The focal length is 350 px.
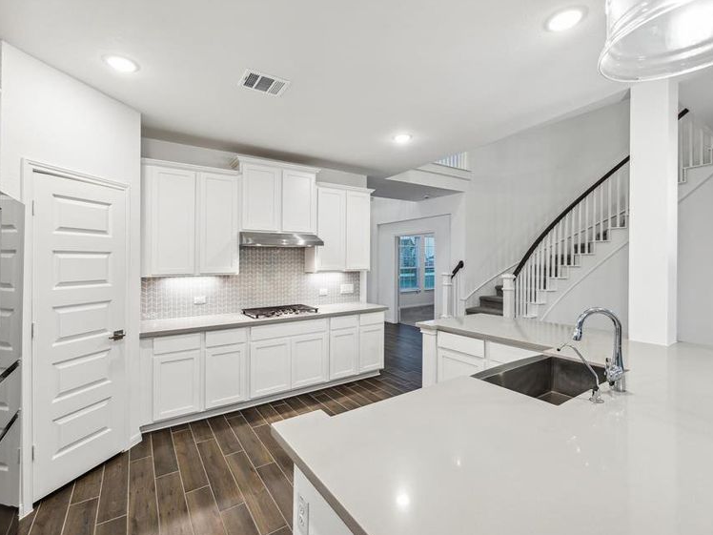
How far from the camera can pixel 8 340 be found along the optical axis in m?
1.62

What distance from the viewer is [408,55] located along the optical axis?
6.85ft

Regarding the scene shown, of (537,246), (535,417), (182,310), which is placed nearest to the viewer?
(535,417)

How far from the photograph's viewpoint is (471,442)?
104 centimetres

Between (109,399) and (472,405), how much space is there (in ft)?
8.42

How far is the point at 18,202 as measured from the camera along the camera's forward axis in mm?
1755

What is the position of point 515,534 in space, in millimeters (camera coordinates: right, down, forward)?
(313, 528, 688)

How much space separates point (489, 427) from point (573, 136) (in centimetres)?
661

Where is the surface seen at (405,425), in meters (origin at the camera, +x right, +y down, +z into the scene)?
(0.16, 0.52, 1.14)

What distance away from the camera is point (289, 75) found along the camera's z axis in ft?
7.52

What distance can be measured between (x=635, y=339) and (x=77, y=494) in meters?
3.74

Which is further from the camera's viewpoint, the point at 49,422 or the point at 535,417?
the point at 49,422

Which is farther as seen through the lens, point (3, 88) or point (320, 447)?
point (3, 88)

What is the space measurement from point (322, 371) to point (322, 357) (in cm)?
16

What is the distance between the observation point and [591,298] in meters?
4.90

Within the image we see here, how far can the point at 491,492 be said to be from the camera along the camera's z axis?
81cm

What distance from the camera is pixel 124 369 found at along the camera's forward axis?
2590 mm

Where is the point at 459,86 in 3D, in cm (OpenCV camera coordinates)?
(73, -128, 247)

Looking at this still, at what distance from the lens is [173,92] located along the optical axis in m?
2.48

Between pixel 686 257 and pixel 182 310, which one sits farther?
pixel 686 257

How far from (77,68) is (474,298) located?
6.06 meters

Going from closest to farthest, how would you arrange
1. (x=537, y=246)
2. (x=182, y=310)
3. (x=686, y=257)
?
(x=182, y=310), (x=686, y=257), (x=537, y=246)

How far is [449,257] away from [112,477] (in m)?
5.76
